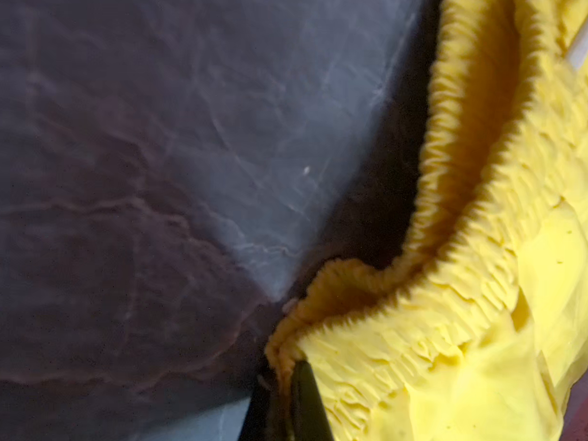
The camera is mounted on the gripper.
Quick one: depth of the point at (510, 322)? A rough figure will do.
0.12 meters.

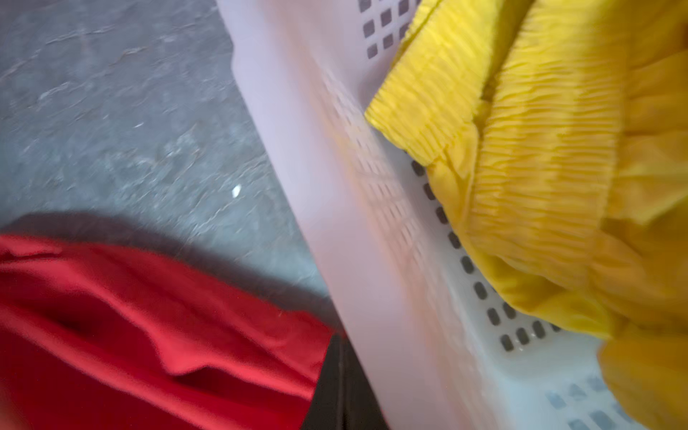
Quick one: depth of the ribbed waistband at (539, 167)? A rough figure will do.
0.10 meters.

